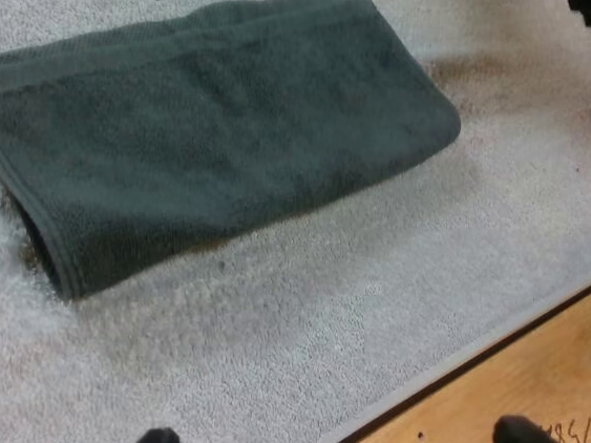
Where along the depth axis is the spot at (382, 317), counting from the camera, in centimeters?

36.9 cm

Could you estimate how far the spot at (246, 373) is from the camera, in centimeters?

31.8 cm

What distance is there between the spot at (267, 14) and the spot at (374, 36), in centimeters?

8.2 cm

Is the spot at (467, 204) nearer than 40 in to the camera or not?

Yep

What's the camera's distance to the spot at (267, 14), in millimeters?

414 mm

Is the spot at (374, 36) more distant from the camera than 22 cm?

Yep

